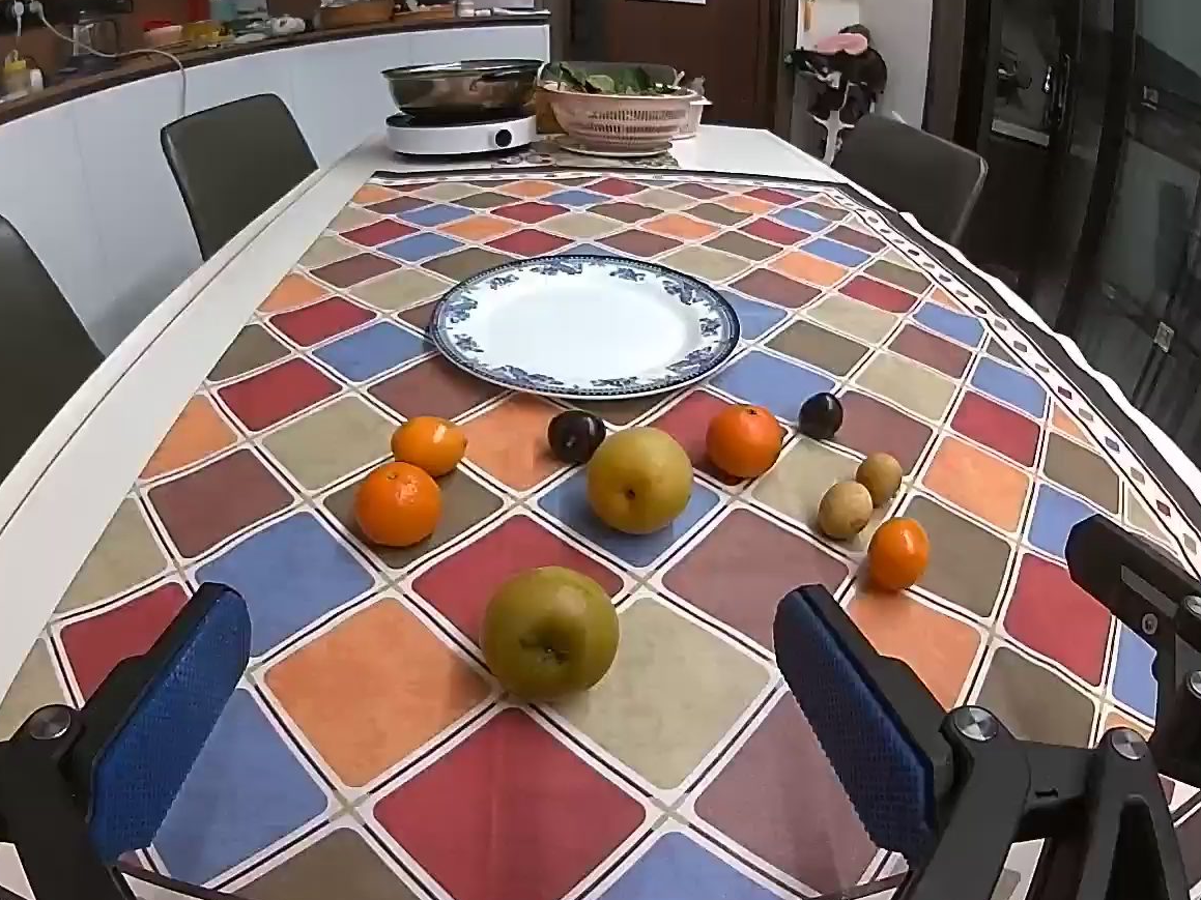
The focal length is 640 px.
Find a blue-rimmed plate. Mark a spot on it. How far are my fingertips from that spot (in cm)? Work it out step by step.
Where the fingertips would meet: at (510, 574), depth ≈ 13.1 cm
Blue-rimmed plate: at (550, 324), depth ≈ 46.1 cm
Forward = object depth − fingertip depth = 46.1 − 13.1 = 33.0 cm
Right of the fingertips ≈ 2.8 cm
Down from the fingertips ≈ -9.6 cm
Total distance = √(forward² + right² + down²) = √(33.0² + 2.8² + (-9.6)²) = 34.5 cm
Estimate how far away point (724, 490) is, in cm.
31.2
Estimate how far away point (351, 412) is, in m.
0.38
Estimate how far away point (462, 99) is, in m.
0.89
